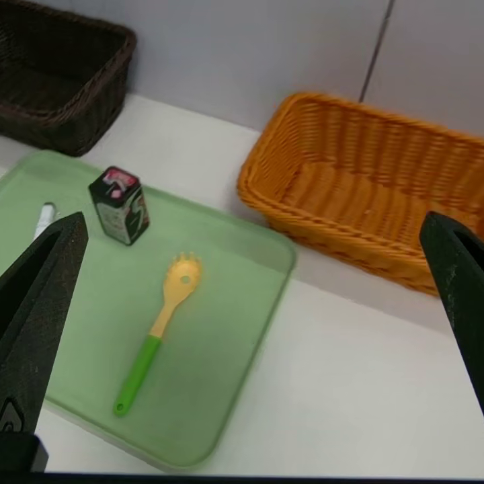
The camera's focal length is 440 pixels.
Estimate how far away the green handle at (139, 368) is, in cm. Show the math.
Real size ≈ 7.6 cm
Opposite edges: (118, 415), (154, 337)
Size in pixels = √((154 - 118)² + (415 - 337)²) = 86 px
Distance = focal length × real size / size in pixels = 440 × 7.6 / 86 = 38.9 cm
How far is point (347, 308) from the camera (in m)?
0.45
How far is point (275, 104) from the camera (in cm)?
56.8
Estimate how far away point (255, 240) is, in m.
0.49
